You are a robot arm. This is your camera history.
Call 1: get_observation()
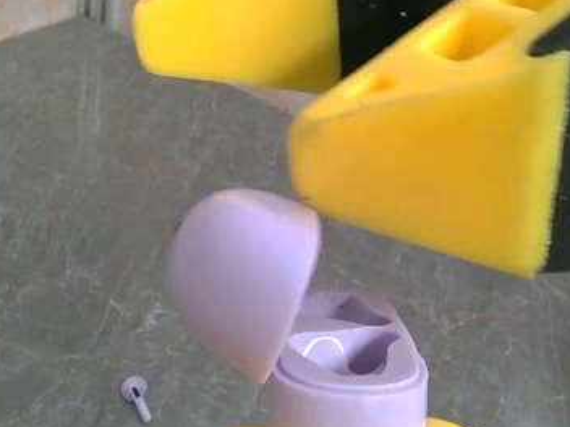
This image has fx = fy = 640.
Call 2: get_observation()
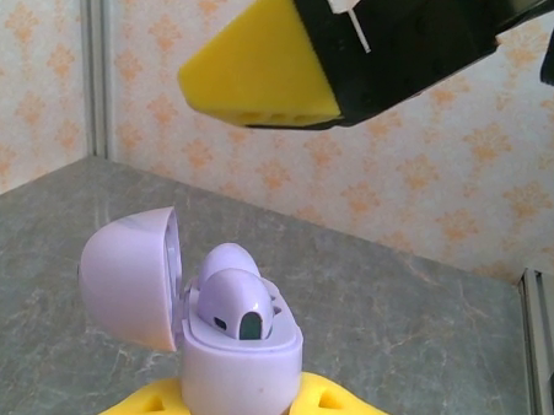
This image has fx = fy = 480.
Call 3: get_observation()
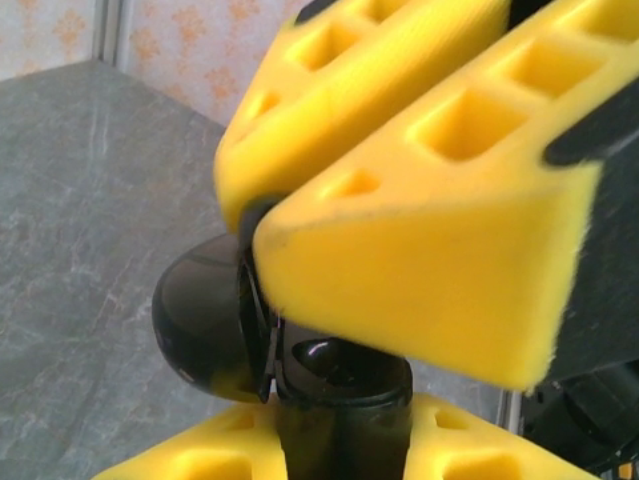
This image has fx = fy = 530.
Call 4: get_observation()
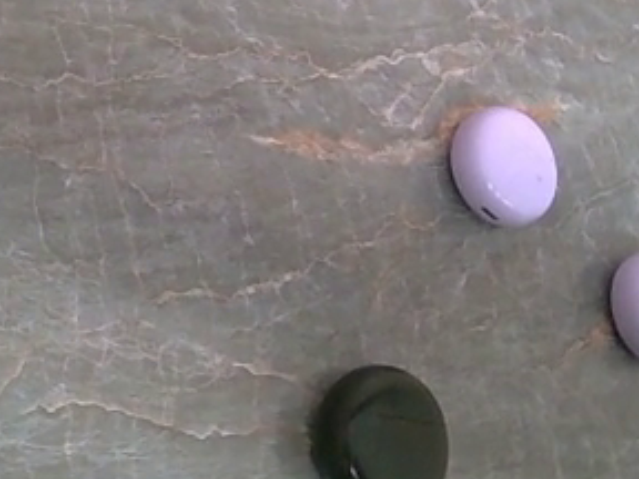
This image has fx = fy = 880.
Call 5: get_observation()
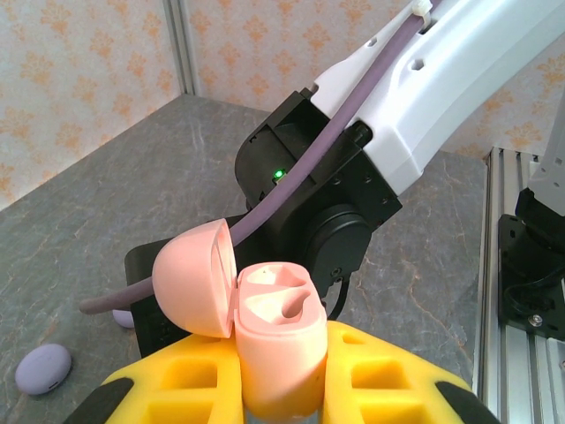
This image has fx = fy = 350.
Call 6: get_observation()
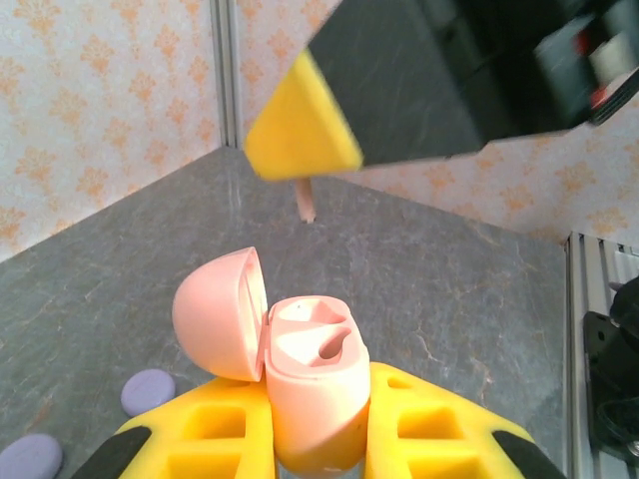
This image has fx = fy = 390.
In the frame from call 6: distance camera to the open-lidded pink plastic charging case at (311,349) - 8 cm
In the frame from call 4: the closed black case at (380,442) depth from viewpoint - 29 cm
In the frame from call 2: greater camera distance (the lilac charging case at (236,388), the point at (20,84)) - the point at (20,84)
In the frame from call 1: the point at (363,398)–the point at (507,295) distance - 55 cm
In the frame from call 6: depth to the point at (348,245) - 61 cm
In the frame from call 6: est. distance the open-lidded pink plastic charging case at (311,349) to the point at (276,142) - 7 cm
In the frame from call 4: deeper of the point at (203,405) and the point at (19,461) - the point at (203,405)
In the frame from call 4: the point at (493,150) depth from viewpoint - 35 cm
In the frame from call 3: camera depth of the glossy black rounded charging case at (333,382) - 7 cm
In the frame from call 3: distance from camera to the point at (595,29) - 7 cm
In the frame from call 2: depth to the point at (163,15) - 75 cm
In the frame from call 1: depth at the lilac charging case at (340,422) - 7 cm
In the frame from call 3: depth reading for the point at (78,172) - 58 cm
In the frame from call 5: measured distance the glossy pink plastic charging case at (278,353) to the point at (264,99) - 84 cm
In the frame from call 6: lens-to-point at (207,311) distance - 7 cm
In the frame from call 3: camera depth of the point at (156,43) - 81 cm
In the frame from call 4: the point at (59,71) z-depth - 26 cm
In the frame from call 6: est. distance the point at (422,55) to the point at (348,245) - 52 cm
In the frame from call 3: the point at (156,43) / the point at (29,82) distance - 20 cm
